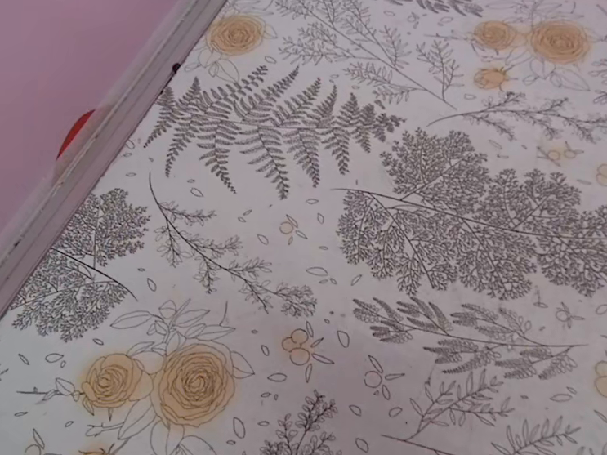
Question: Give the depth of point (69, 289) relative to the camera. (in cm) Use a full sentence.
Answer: The camera is separated from point (69, 289) by 29.8 cm.

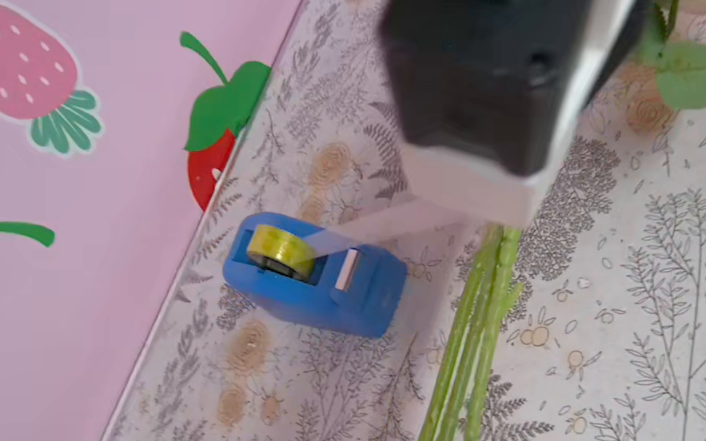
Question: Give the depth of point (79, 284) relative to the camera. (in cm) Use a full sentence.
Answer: The camera is separated from point (79, 284) by 44.5 cm.

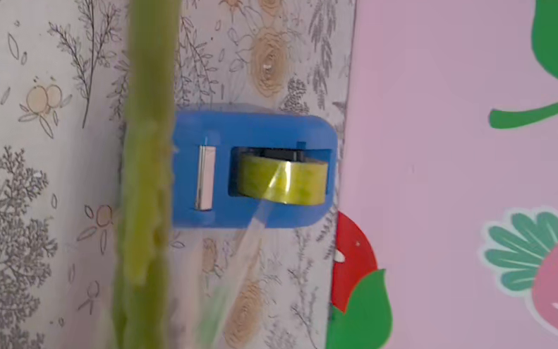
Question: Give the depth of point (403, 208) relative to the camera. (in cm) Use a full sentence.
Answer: The camera is separated from point (403, 208) by 42.8 cm.

